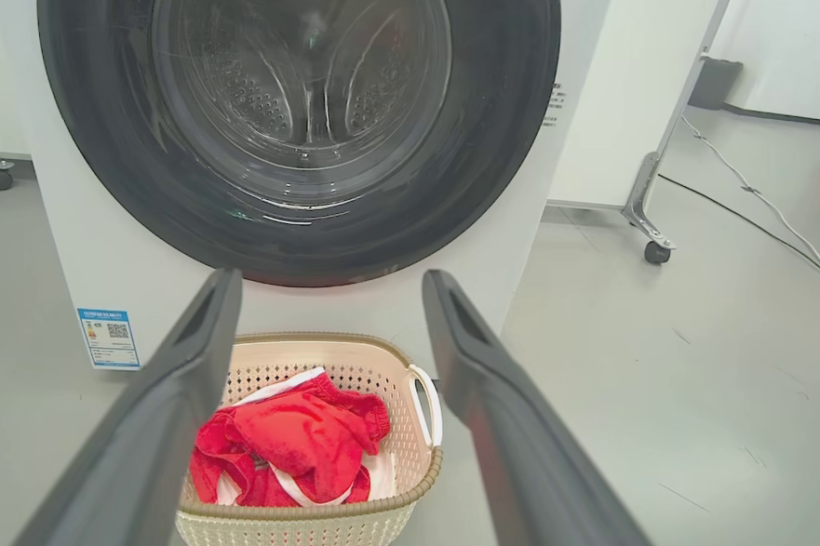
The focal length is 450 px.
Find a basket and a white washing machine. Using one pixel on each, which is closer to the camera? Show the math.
Basket: pixel (366, 366), depth ≈ 56.4 cm
White washing machine: pixel (296, 46), depth ≈ 45.3 cm
Comparison: 45.3 < 56.4
Answer: white washing machine
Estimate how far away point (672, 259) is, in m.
1.130
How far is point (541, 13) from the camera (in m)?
0.370
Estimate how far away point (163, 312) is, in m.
0.577
